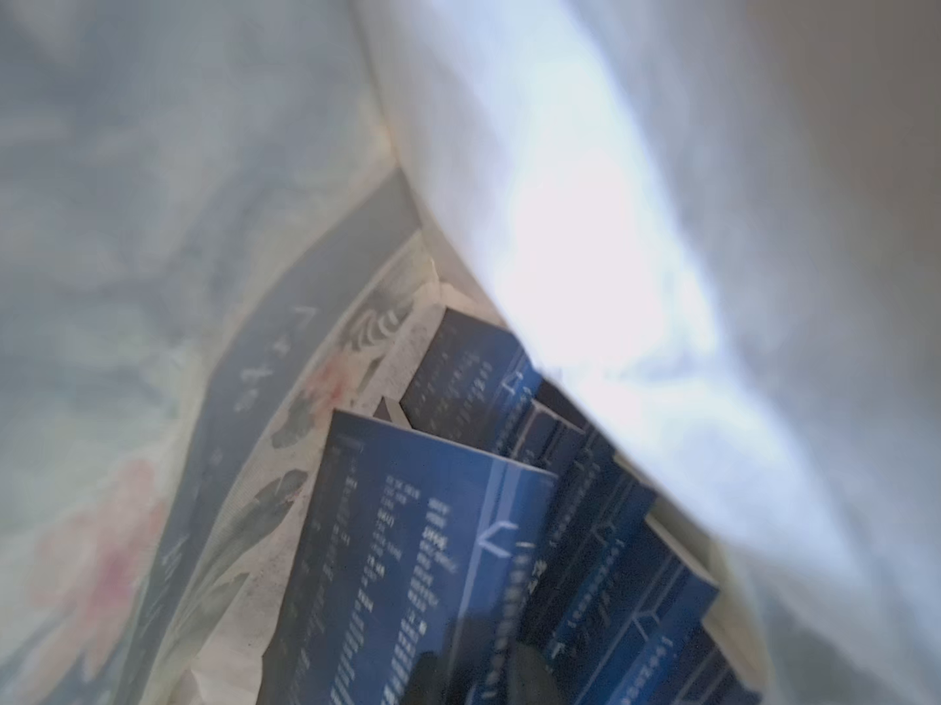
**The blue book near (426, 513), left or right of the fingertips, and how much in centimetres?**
Left by 1.2 centimeters.

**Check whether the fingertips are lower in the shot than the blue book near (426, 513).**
Yes.

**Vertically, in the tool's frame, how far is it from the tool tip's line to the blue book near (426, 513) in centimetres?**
Up by 2.5 centimeters.

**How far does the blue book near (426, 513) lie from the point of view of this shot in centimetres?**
9.7 centimeters.

